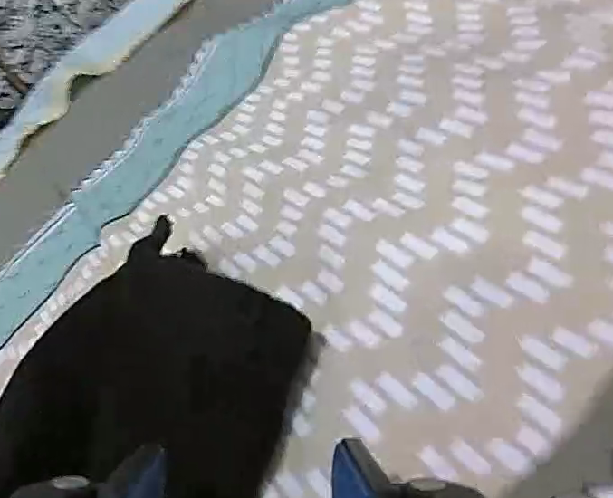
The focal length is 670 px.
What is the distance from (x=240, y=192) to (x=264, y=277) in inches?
2.62

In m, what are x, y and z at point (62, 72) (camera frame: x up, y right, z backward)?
(0.170, -0.228, -0.597)

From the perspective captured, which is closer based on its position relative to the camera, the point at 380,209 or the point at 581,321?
the point at 581,321

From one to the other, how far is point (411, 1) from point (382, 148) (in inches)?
5.04

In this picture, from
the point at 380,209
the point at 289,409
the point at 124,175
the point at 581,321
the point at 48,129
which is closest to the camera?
the point at 581,321

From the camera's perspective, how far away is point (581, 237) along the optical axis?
197 mm

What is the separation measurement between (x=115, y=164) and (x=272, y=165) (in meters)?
0.149

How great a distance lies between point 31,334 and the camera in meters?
0.338

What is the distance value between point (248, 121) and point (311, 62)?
49 mm

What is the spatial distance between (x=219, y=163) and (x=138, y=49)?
27.4cm

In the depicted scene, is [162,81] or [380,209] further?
[162,81]

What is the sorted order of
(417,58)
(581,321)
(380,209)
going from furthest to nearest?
(417,58), (380,209), (581,321)

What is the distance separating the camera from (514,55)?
279 millimetres

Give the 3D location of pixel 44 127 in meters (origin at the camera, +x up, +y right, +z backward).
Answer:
(0.111, -0.229, -0.561)

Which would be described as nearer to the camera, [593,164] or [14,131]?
[593,164]

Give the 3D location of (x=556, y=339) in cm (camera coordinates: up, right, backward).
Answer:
(-2.4, 7.0, -17.8)

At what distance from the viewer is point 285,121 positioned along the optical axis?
0.337 m

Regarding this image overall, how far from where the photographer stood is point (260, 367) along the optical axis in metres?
0.212

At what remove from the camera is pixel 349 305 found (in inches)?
8.99

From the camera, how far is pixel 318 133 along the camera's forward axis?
314 millimetres

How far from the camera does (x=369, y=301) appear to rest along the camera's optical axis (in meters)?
0.225

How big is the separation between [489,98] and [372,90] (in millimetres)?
66

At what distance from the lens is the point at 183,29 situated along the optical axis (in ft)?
1.734
